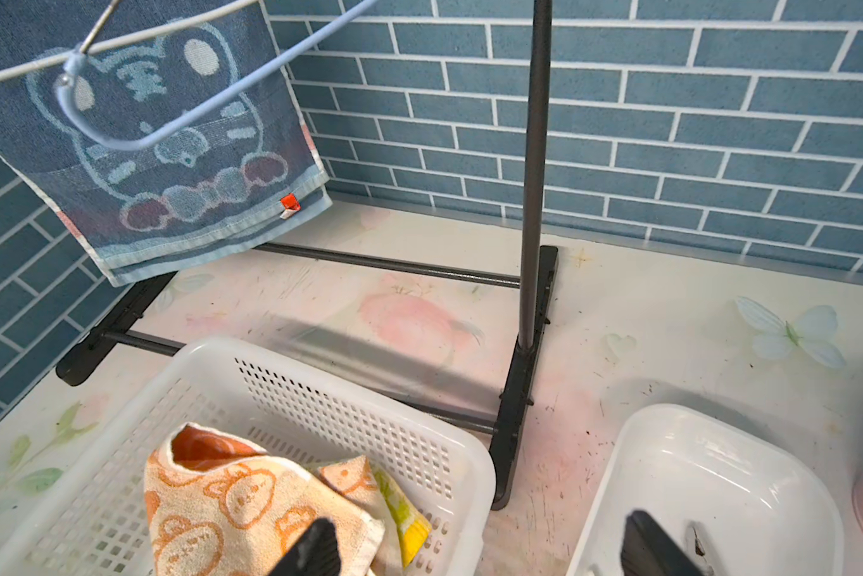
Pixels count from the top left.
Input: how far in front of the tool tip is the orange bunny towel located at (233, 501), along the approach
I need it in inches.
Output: about 7.2 in
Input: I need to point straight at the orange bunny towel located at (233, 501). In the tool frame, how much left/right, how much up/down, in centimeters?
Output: left by 20.3 cm, down by 22.4 cm
